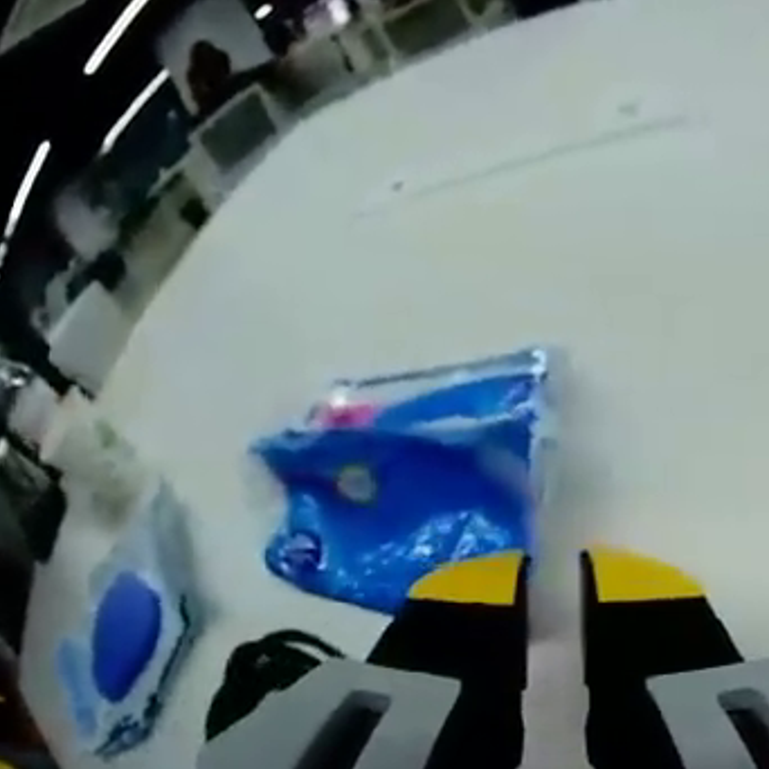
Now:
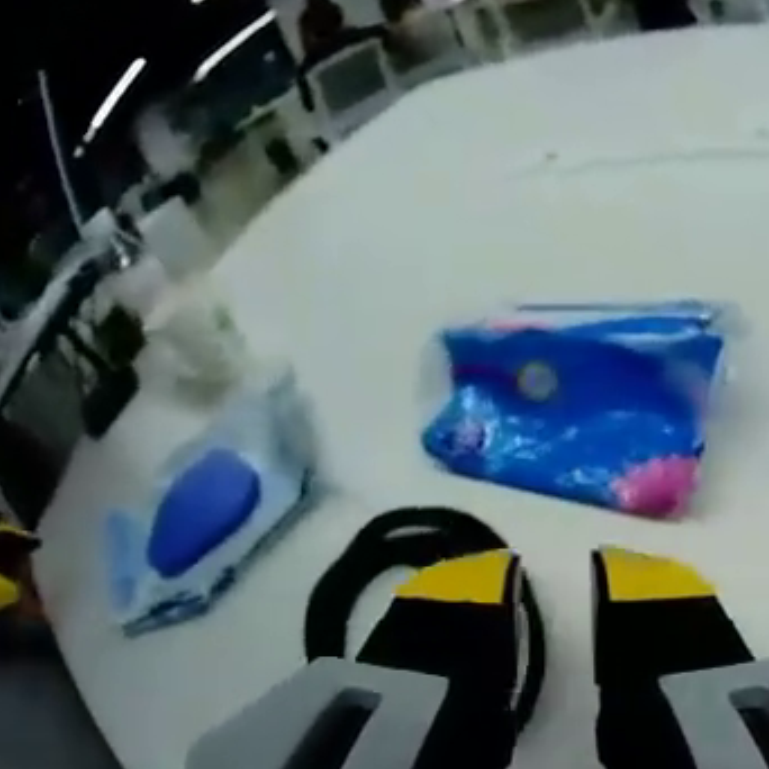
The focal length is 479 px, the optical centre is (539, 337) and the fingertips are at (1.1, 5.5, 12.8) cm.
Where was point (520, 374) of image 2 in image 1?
[338, 479]
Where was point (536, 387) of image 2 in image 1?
[356, 492]
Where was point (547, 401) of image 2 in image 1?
[370, 505]
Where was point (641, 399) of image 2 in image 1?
[461, 493]
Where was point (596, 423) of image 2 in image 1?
[422, 525]
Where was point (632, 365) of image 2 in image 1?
[445, 458]
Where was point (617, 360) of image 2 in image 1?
[429, 454]
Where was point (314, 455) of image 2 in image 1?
[194, 573]
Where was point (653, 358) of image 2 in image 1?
[463, 449]
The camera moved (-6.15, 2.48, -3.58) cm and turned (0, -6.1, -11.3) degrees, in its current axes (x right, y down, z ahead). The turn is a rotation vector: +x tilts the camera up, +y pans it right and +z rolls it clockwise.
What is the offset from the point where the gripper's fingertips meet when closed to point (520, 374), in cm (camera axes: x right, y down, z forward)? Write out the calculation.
Same point in image 1: (338, 479)
Lens distortion: too large to triangulate
Depth ≈ 21.6 cm
Right of the camera = (x − centre x) × depth / focal length = (520 − 539) × 21.6 / 479 = -0.9 cm
Down from the camera = (y − centre y) × depth / focal length = (374 − 337) × 21.6 / 479 = 1.7 cm
Offset = (right, down, depth) − fingertips = (-0.9, 1.7, 21.6) − (1.1, 5.5, 12.8) = (-2.0, -3.8, 8.8) cm
Between the fingers? no
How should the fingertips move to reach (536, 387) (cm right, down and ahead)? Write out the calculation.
Same point in image 1: (356, 492)
Lens distortion: too large to triangulate
Depth ≈ 21.4 cm
Right of the camera = (x − centre x) × depth / focal length = (536 − 539) × 21.4 / 479 = -0.1 cm
Down from the camera = (y − centre y) × depth / focal length = (387 − 337) × 21.4 / 479 = 2.2 cm
Offset = (right, down, depth) − fingertips = (-0.1, 2.2, 21.4) − (1.1, 5.5, 12.8) = (-1.2, -3.3, 8.6) cm
Between the fingers? no
